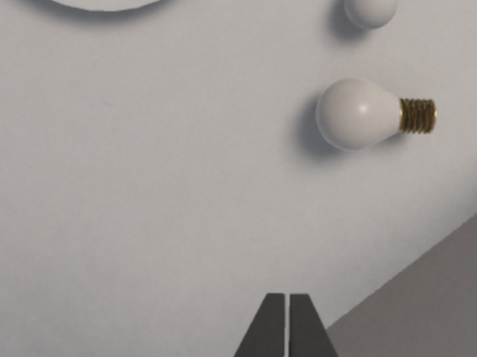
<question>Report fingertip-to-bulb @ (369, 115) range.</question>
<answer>24.2 centimetres.</answer>
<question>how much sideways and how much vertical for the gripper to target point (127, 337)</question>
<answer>Left: 14.8 centimetres / down: 22.2 centimetres.</answer>
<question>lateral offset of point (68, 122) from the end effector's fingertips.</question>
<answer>Left: 16.7 centimetres.</answer>
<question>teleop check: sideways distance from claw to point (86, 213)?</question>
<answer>Left: 16.5 centimetres.</answer>
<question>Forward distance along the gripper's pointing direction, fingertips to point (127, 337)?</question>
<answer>28.1 centimetres.</answer>
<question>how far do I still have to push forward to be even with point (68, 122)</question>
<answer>28.0 centimetres.</answer>
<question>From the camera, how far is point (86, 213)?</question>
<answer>44.0 centimetres.</answer>
